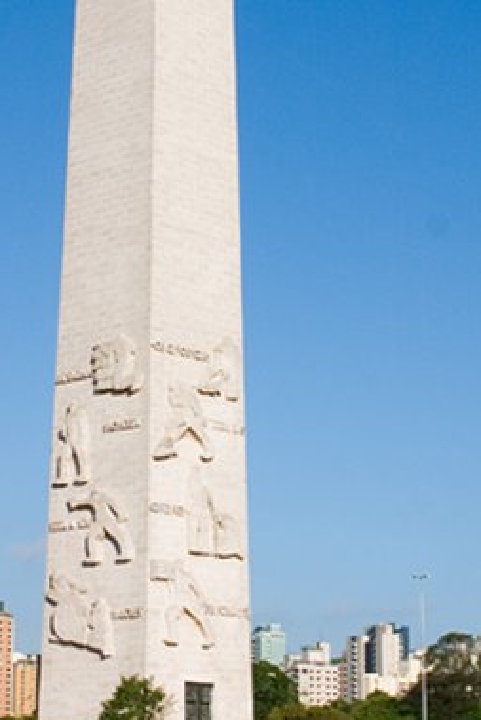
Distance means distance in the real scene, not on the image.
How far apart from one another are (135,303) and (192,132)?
195 inches

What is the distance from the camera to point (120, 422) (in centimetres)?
5021

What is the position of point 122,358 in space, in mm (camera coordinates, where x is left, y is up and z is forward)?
(3016, 51, 50155)

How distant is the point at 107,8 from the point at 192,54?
9.07 ft

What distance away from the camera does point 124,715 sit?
4709 centimetres

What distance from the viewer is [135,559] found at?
49.3 meters

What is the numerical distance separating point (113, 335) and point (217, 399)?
330 cm

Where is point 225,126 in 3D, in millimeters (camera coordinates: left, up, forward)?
(411, 6282, 52662)

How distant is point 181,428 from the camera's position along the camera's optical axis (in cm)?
5020

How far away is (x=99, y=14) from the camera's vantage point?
52906 mm

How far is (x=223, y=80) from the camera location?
52.9 meters

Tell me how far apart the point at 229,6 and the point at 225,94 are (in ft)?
8.70

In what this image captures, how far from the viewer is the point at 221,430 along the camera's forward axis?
51675 mm

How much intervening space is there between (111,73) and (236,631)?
49.6ft

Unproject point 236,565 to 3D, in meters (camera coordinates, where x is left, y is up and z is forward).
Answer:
(0.10, -5.36, 51.47)

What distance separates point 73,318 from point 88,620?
316 inches

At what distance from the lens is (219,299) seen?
51.9 meters

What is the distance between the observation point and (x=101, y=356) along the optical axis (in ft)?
167
